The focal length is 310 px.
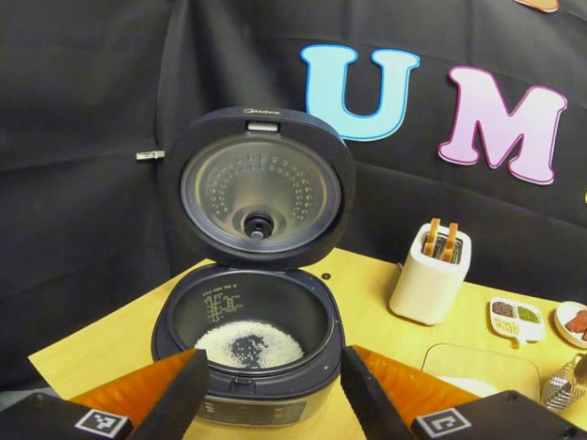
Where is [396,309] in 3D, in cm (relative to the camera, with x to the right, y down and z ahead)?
(21.2, 20.8, 56.3)

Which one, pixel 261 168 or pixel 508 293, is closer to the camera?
pixel 261 168

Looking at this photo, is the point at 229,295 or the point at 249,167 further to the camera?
the point at 229,295

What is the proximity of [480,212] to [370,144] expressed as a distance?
0.376 metres

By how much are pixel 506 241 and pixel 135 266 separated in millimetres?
1227

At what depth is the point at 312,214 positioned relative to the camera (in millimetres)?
385

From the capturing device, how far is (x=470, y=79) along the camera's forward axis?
0.606 meters

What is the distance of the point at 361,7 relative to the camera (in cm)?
64.4

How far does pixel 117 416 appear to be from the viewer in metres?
0.065

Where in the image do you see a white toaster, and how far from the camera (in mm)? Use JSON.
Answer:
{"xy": [431, 290], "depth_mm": 509}

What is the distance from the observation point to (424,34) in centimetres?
60.9

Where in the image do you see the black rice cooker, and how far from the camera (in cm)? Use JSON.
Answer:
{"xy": [247, 384], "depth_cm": 24.2}

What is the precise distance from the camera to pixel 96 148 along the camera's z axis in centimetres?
74.7

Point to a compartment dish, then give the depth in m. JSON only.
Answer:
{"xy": [515, 320], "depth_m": 0.519}

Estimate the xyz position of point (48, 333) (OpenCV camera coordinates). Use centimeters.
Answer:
(-76.2, 41.8, 64.0)

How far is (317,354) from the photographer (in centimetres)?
28.5

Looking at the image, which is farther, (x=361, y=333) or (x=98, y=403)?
(x=361, y=333)

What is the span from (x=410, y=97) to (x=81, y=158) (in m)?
0.957

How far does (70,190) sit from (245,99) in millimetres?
630

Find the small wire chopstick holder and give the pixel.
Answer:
(558, 390)

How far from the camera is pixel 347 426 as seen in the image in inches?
12.38

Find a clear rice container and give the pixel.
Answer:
(481, 368)
